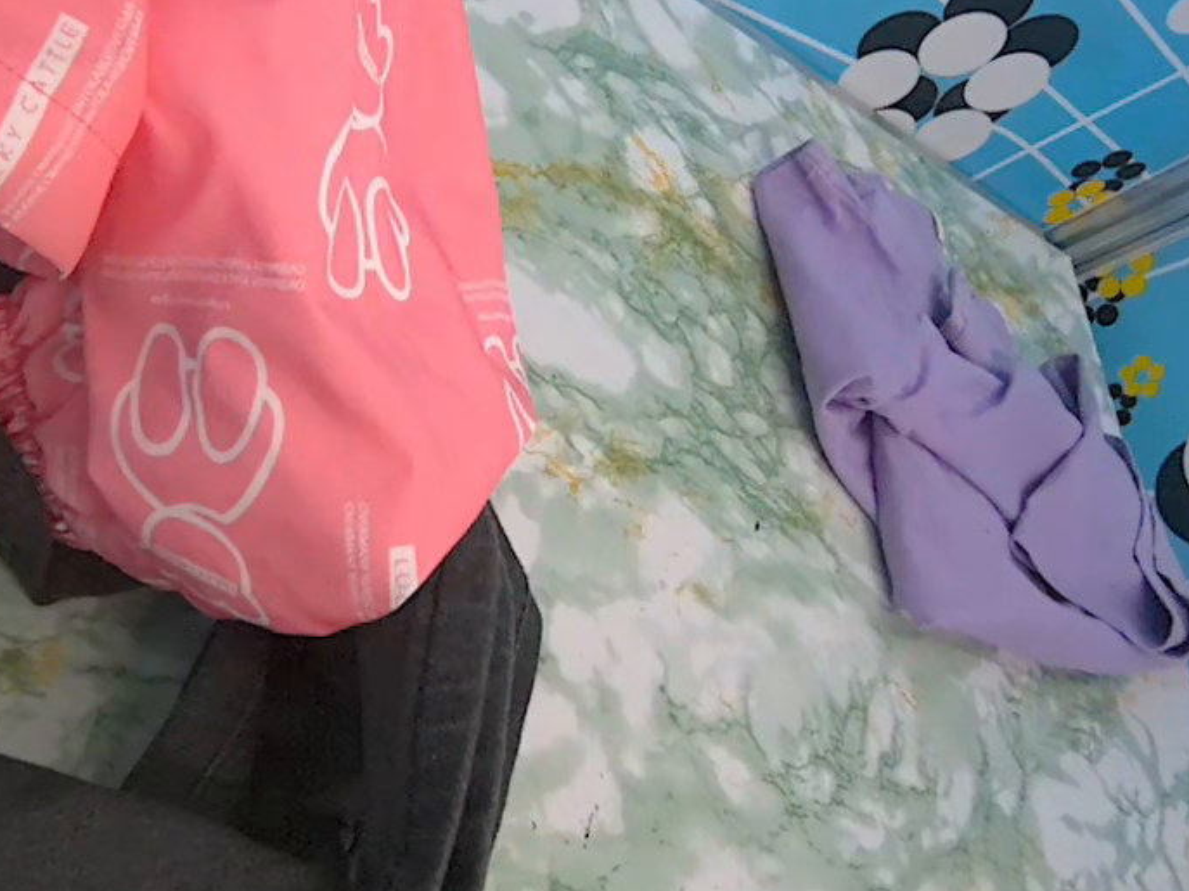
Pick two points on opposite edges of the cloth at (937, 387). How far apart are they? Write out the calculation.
True span ≈ 29.7 cm
Endpoints: (806, 146), (1092, 672)
Apparent span = √((1092 − 806)² + (672 − 146)²) = 599 px
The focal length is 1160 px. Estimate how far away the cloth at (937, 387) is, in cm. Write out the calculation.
Distance = focal length × true span ÷ apparent span = 1160 × 29.7 ÷ 599 = 57.5 cm
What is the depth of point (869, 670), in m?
0.536
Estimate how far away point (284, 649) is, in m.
0.300
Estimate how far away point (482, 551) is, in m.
0.261
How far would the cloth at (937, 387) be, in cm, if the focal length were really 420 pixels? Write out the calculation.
Distance = focal length × true span ÷ apparent span = 420 × 29.7 ÷ 599 = 20.8 cm
